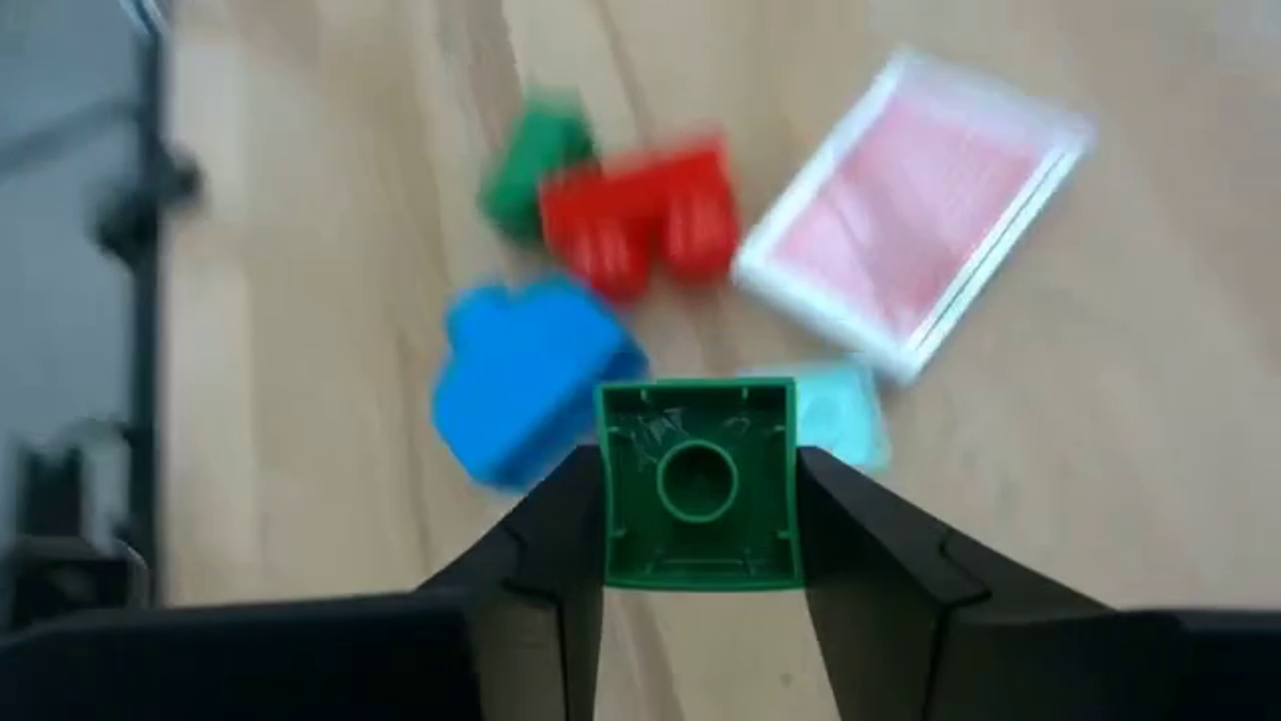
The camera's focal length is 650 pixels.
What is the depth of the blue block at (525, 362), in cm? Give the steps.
Physical size ≈ 6.2 cm
Edge pixels: (446, 442), (592, 296)
Size in the image = √((592 - 446)² + (442 - 296)²) = 206 px
Depth = focal length · physical size / size in the image = 650 · 6.2 / 206 = 19.6 cm
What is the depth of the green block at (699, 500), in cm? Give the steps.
Physical size ≈ 3.2 cm
Edge pixels: (695, 380), (702, 590)
Size in the image = √((702 - 695)² + (590 - 380)²) = 210 px
Depth = focal length · physical size / size in the image = 650 · 3.2 / 210 = 9.9 cm
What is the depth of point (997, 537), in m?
0.179
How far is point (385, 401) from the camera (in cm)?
24.0
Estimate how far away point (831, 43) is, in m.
0.240
